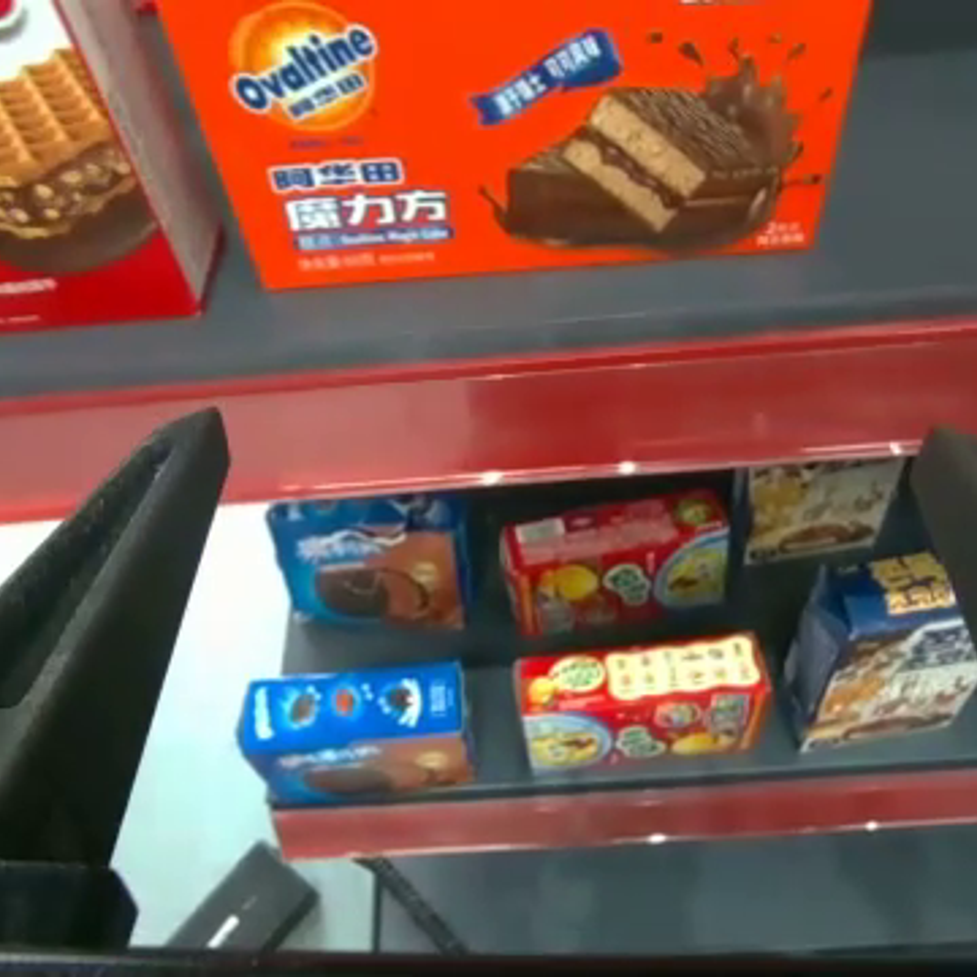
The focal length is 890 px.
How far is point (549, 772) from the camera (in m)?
0.56
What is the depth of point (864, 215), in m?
0.27
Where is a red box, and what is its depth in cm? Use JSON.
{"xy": [658, 701], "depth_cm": 51.1}
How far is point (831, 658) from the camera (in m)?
0.49
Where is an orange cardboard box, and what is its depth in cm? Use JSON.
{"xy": [533, 134], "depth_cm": 22.8}
